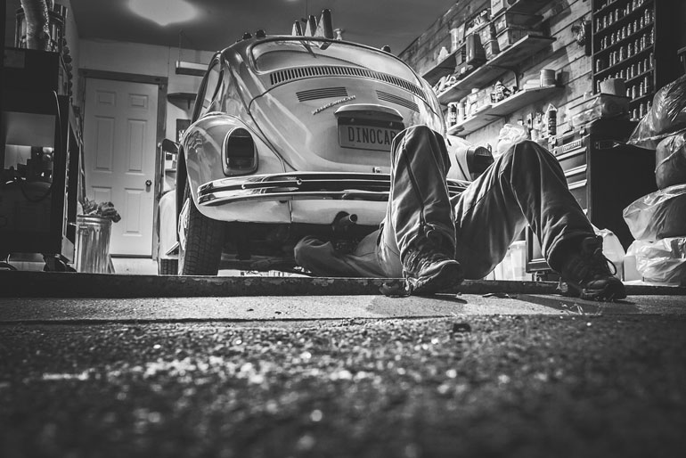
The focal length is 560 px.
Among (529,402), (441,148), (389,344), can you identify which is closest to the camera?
(529,402)

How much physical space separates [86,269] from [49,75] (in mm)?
2673

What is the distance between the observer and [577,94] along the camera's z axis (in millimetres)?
5270

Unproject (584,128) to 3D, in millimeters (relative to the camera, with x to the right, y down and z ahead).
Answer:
(1744, -723, 4016)

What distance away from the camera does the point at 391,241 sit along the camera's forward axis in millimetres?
1870

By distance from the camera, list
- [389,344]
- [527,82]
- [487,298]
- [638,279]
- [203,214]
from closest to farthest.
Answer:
[389,344], [487,298], [203,214], [638,279], [527,82]

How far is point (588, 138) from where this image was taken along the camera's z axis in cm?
392

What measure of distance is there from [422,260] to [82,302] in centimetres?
83

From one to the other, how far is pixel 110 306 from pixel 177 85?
8523mm

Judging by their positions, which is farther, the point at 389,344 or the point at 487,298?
the point at 487,298

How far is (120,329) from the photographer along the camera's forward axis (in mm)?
774

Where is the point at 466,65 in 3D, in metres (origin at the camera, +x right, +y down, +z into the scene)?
(1.44, -1.91, 6.50)

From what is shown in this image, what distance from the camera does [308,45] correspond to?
2.81 m

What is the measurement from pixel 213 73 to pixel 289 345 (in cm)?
266

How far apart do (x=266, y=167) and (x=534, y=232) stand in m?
1.19

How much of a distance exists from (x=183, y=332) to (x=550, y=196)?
45.0 inches

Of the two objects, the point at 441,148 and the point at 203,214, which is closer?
the point at 441,148

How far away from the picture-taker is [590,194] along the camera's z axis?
387cm

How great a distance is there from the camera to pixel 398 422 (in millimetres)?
294

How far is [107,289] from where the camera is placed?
1.40 m

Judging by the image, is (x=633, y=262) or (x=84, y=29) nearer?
(x=633, y=262)

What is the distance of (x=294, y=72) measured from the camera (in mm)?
2658

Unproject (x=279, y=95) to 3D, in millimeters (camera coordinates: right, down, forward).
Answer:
(-295, -616, 2578)
